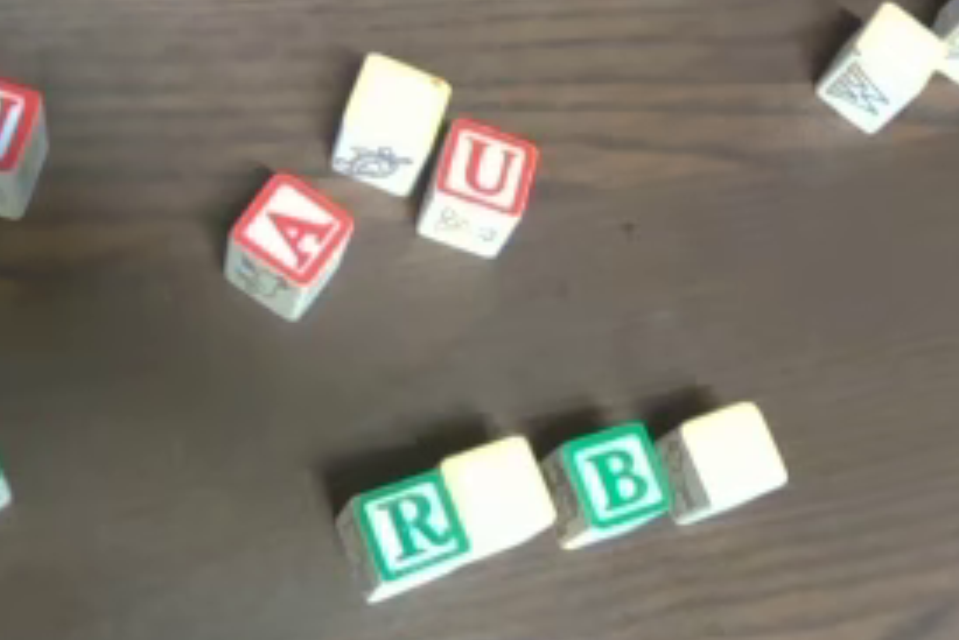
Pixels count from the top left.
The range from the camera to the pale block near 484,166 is 0.377m.
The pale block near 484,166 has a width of 0.031m.
